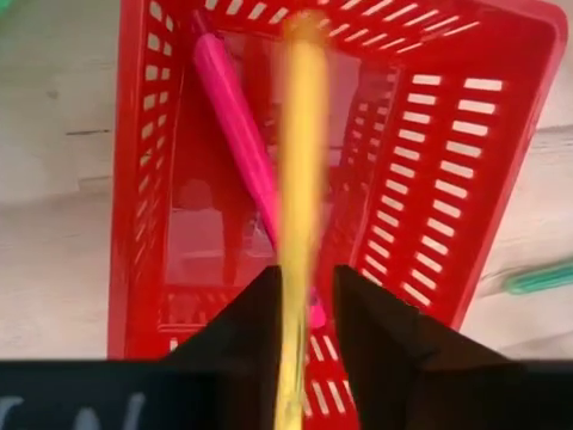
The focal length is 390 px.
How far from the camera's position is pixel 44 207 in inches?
5.30

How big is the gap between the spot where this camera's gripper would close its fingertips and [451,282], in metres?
0.057

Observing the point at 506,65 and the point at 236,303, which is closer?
the point at 236,303

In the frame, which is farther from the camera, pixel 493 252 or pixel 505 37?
pixel 493 252

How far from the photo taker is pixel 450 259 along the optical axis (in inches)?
5.38

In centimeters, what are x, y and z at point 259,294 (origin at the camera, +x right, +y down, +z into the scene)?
(-0.6, 1.7, 8.4)

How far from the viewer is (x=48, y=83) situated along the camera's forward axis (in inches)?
4.81

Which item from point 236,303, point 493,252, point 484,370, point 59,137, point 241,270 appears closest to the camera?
point 484,370

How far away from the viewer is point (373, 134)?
0.528 ft

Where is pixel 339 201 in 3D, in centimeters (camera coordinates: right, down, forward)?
(2.3, -0.6, 16.8)

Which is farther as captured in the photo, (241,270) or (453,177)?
(241,270)

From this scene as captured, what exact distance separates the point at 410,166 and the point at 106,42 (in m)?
0.117

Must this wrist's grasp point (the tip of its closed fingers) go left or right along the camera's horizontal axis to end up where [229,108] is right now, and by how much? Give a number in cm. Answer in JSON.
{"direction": "left", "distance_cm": 2.5}

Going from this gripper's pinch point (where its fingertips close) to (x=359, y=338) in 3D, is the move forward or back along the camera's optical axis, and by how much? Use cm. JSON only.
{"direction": "back", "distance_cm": 2.7}

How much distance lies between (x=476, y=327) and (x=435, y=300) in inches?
4.26

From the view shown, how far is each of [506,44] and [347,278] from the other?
3.32 inches

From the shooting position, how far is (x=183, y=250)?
154 mm

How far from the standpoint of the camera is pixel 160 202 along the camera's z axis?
13.6 cm

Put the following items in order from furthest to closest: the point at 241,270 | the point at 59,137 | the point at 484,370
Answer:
the point at 241,270
the point at 59,137
the point at 484,370

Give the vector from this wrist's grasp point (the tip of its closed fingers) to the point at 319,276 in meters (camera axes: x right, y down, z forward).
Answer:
(0.008, 0.008, 0.069)

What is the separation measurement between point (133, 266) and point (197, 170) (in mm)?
55

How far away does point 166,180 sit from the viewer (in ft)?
0.458

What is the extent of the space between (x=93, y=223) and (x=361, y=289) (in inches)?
4.12

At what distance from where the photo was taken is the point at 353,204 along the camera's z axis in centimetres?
17.1

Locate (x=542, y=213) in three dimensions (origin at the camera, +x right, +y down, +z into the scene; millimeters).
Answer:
(137, -1, 210)

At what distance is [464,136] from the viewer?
0.133 meters

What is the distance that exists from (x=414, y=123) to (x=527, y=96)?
0.140 feet
